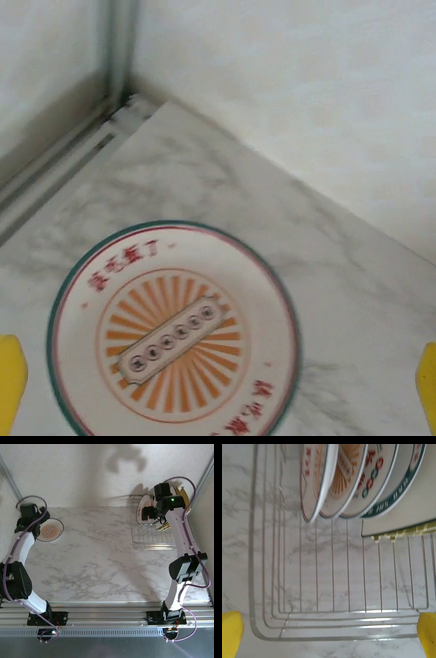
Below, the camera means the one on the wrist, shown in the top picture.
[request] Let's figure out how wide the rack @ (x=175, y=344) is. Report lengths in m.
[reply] 0.029 meters.
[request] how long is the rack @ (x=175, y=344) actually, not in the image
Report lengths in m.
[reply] 0.099 meters.
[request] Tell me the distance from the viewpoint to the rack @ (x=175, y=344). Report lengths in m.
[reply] 0.318 meters.
